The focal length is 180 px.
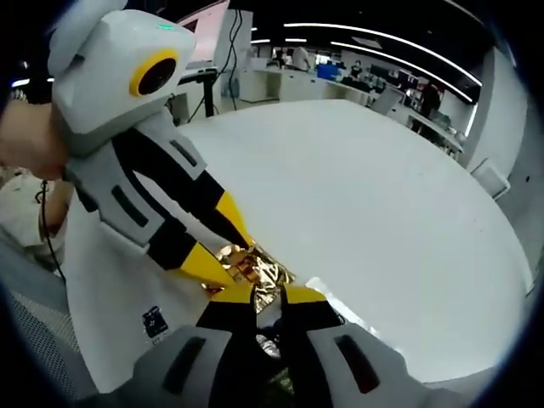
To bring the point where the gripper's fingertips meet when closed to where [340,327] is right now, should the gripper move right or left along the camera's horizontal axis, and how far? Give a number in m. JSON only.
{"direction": "right", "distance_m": 0.017}

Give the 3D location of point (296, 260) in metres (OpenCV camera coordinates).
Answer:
(0.024, 0.049, 0.156)

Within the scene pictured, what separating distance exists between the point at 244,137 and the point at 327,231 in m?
0.244

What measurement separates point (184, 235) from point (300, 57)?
477.3 cm

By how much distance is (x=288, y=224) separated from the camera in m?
0.185

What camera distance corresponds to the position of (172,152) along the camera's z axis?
0.104m

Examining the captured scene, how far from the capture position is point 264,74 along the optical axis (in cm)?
292.9

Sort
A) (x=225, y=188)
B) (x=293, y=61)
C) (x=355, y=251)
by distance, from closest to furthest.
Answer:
(x=355, y=251) → (x=225, y=188) → (x=293, y=61)

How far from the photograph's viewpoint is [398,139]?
1.475 feet

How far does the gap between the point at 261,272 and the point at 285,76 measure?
2.986 metres

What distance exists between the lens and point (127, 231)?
7.1 centimetres

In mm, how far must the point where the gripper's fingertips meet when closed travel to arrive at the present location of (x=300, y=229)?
66

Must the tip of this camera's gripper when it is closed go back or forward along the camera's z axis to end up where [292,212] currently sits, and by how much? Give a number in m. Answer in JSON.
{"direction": "forward", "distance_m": 0.071}

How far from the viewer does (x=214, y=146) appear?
29.8 centimetres

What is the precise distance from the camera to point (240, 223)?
5.45 inches

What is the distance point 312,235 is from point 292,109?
0.471 metres

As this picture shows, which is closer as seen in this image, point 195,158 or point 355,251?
point 195,158

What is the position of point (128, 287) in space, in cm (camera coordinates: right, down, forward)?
(-13.0, 7.6, 11.7)

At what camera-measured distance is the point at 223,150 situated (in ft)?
0.951

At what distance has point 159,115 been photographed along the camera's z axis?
0.096 m

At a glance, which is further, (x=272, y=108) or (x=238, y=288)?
(x=272, y=108)

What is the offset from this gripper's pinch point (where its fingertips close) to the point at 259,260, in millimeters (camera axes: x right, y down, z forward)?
(-19, -8, 24)

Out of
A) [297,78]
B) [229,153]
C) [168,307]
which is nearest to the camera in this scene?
[168,307]

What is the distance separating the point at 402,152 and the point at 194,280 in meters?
0.530

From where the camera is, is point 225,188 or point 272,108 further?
point 272,108

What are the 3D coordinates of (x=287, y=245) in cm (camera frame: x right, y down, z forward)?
(1.8, 3.7, 16.7)

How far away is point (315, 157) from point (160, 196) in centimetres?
24.5
